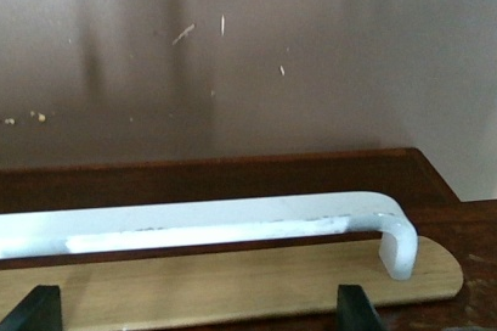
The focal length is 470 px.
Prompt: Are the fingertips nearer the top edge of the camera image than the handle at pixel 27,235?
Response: No.

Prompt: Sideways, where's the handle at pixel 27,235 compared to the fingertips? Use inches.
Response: Roughly 2.1 in left for the handle at pixel 27,235.

